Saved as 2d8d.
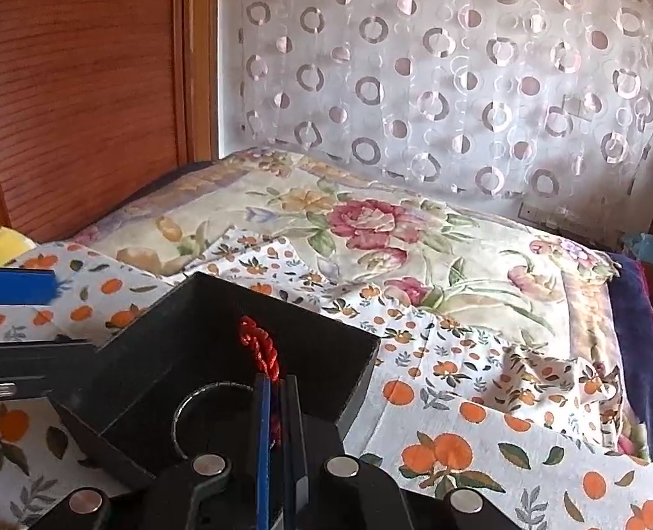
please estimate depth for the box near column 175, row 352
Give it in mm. 240 mm.
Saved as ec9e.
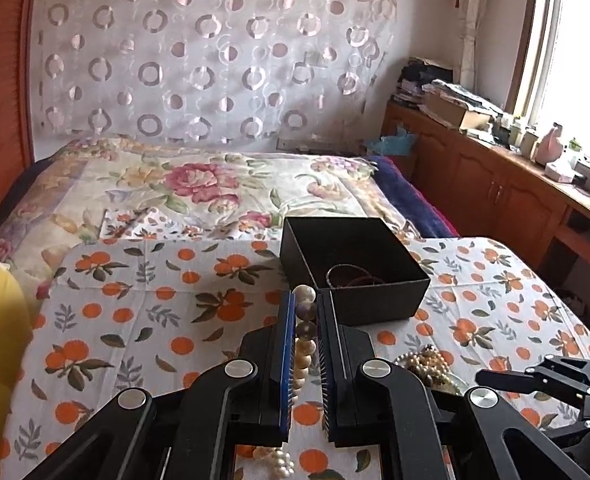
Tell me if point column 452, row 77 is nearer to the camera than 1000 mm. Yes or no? No.
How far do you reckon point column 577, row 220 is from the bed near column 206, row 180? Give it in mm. 1499 mm.
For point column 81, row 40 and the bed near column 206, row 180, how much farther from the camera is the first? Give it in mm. 316 mm.
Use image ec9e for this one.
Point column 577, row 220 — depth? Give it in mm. 1082 mm.
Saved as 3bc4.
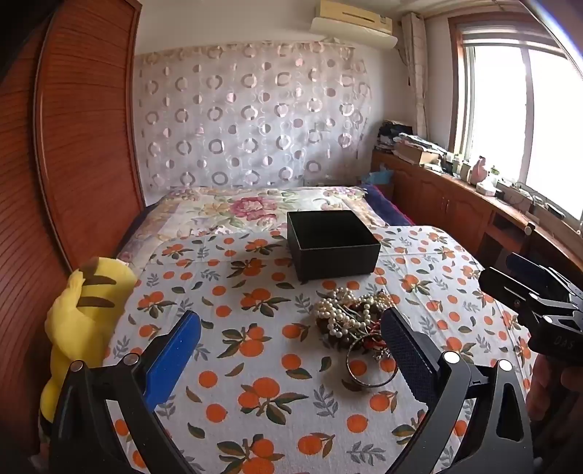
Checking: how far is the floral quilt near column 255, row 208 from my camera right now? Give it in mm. 1230 mm.
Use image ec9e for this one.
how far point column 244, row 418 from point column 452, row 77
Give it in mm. 2483 mm.
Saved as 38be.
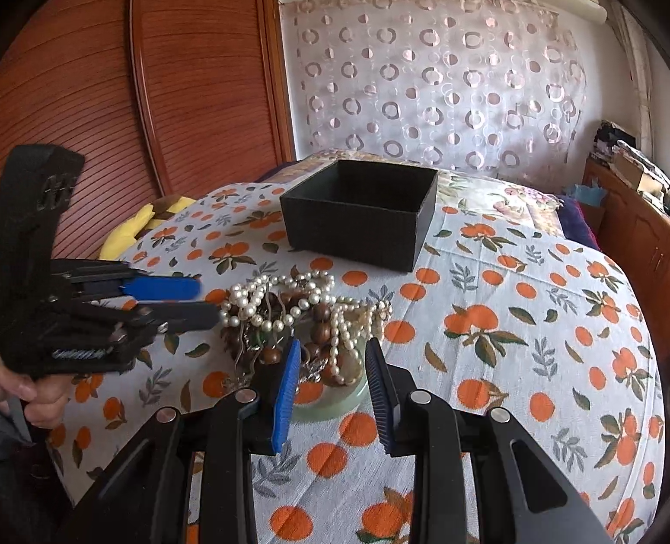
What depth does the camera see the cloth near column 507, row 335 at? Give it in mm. 162 mm.
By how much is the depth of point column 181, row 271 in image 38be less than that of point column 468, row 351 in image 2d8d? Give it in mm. 411 mm.
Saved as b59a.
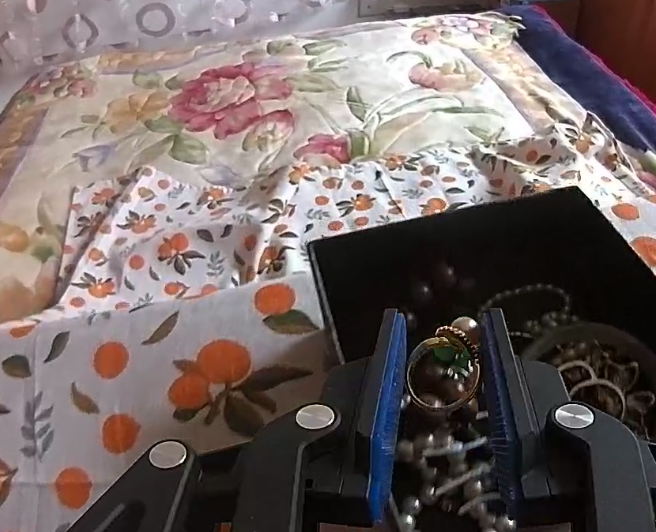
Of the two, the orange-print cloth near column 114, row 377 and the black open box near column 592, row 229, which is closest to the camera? The black open box.
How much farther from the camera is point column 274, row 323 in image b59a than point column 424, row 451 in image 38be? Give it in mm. 186 mm.
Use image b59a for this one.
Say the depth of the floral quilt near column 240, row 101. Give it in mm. 951 mm.
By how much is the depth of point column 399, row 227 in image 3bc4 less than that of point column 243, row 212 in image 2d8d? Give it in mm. 546 mm.
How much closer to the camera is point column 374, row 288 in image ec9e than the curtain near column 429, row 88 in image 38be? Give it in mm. 1207 mm.
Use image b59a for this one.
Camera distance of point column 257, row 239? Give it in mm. 637 mm.
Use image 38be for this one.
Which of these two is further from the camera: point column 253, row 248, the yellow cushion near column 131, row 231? The yellow cushion near column 131, row 231.
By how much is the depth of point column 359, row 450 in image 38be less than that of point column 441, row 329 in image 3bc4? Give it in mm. 131 mm.
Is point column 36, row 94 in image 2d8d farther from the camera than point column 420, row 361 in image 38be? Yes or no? Yes.
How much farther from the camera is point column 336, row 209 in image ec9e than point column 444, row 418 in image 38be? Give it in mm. 1105 mm.
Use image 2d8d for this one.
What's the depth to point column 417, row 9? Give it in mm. 1569 mm.
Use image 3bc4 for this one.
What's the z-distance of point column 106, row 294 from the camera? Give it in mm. 383 mm.
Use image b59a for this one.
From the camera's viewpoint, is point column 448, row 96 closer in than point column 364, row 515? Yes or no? No.
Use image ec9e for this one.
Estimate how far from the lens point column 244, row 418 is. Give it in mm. 66 mm.
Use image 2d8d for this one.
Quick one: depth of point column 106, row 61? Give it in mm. 847 mm.
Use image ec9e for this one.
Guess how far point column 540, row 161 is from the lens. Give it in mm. 1406 mm.
